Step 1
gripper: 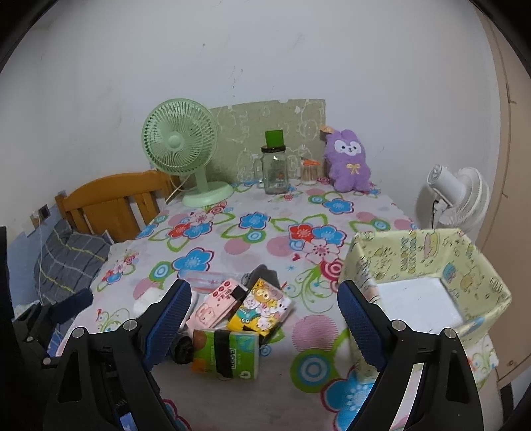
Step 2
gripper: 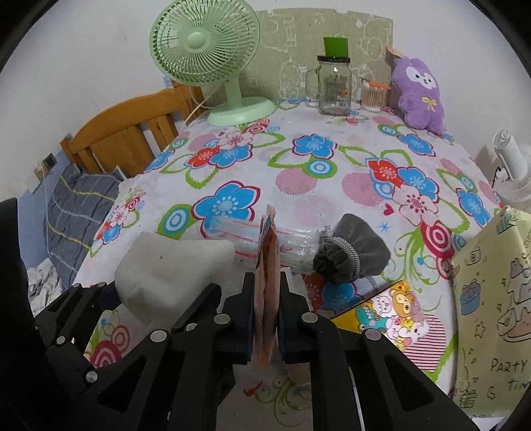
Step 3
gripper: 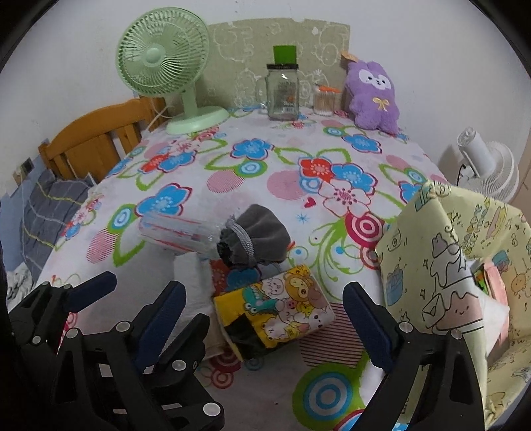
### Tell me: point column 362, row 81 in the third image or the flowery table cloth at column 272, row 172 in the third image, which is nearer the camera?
flowery table cloth at column 272, row 172 in the third image

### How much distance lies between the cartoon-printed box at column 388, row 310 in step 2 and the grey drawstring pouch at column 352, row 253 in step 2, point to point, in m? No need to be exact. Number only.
0.05

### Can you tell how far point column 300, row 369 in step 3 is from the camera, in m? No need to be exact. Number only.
0.12

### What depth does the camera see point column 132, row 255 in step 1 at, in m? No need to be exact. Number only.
0.40

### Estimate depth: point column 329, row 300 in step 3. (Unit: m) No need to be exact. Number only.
0.16

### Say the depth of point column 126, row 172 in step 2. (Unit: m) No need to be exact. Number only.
0.77

